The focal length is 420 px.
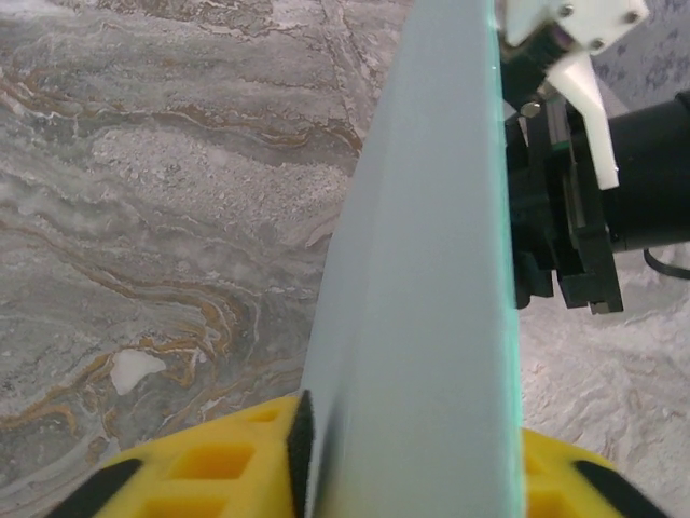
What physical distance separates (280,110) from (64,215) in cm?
14.6

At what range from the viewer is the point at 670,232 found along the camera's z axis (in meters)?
0.160

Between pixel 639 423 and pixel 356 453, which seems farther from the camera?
pixel 639 423

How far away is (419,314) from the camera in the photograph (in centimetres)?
7.2

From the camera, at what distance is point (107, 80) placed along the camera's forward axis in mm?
242

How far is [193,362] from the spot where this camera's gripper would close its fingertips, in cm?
12.9

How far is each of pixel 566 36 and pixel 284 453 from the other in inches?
4.99

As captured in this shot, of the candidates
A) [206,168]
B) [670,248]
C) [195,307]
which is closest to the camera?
[195,307]

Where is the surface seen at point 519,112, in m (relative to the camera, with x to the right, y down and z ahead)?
(0.057, -0.050, 0.142)

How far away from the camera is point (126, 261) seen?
204mm

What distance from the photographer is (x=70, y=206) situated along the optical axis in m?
0.205

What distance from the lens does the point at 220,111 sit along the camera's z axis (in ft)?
0.867

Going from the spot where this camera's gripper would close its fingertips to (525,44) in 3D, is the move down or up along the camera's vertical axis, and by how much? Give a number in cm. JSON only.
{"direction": "up", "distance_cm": 9.8}

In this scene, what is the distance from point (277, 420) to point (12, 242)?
0.596 feet

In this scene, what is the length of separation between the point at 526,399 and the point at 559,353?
0.050 metres

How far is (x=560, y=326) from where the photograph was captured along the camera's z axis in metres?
0.302

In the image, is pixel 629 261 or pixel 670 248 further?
pixel 670 248

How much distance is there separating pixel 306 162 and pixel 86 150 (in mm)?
123

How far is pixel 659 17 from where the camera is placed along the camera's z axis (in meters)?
0.488

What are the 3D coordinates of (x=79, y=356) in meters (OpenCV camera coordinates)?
(-0.116, 0.042, 0.180)

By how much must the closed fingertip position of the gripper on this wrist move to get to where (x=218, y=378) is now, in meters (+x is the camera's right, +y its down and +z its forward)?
(-0.063, 0.021, 0.106)

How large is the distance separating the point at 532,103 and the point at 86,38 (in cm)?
25.6

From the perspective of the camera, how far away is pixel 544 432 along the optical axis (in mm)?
258

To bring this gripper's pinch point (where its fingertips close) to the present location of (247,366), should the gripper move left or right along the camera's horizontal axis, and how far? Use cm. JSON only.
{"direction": "left", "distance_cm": 5.1}

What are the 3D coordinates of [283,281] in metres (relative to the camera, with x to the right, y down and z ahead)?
(-0.037, 0.012, 0.233)

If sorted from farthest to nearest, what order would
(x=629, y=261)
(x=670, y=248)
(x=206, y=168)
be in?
1. (x=670, y=248)
2. (x=629, y=261)
3. (x=206, y=168)

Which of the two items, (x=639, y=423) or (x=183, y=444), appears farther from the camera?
(x=639, y=423)
